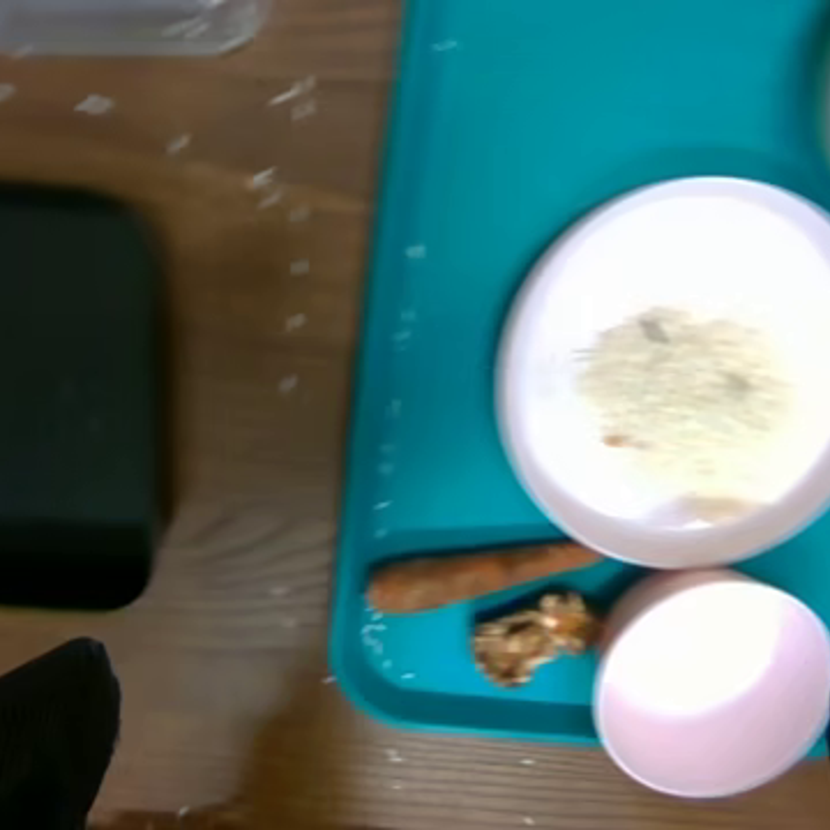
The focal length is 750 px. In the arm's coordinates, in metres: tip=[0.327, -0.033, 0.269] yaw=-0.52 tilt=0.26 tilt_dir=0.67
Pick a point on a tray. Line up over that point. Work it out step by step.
Tray: pixel (575, 100)
Spot straight below the gripper: (420, 363)
Offset right in the image ≈ 0.069 m
Offset up in the image ≈ 0.120 m
Image right, in the arm's axes = (cos(yaw), sin(yaw)) = (cos(-0.52), sin(-0.52)) = (0.868, -0.497)
Image up, in the arm's axes = (-sin(yaw), cos(yaw)) = (0.497, 0.868)
Move = offset right × image right + offset up × image up = 0.069 × (0.868, -0.497) + 0.120 × (0.497, 0.868) = (0.120, 0.070) m
New position = tip + move = (0.327, -0.033) + (0.120, 0.070) = (0.447, 0.037) m
Distance to move = √(0.120² + 0.070²) = 0.139 m
Lined up before moving (within 0.02 m)? 0.139 ≥ 0.02, so no
